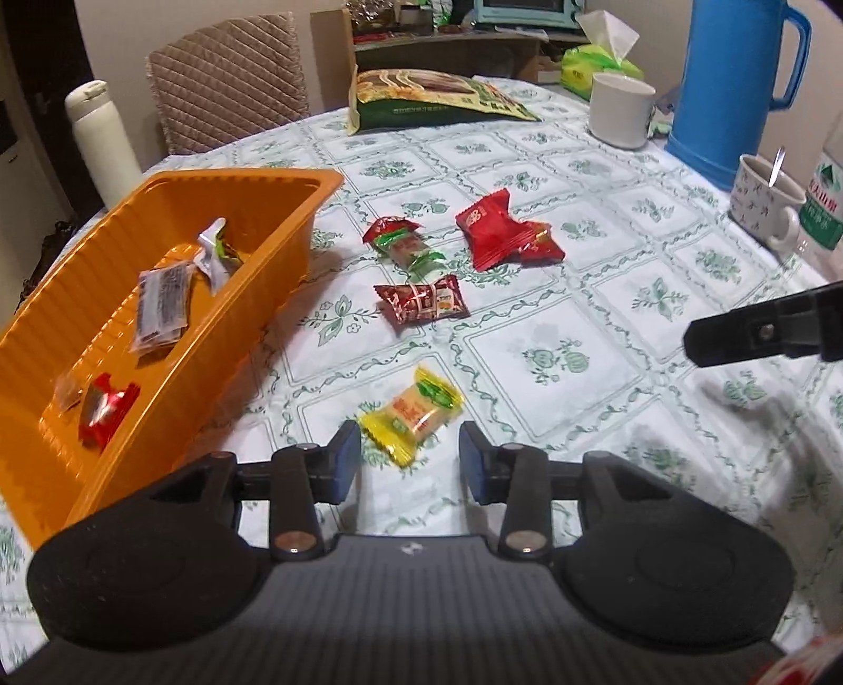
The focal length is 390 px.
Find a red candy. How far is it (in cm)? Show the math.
Location: (414, 303)
Opposite edges: (389, 305), (461, 294)
Apparent size = sqrt((461 - 389)^2 + (305 - 294)^2) = 73 px
Actual size: about 4.3 cm
Distance from the camera = focal length * actual size / apparent size = 390 * 4.3 / 73 = 23.0 cm
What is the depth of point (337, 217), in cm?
31.6
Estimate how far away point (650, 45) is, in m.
0.791
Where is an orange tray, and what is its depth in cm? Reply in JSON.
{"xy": [77, 320], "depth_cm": 23.2}
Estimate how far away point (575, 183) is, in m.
0.334
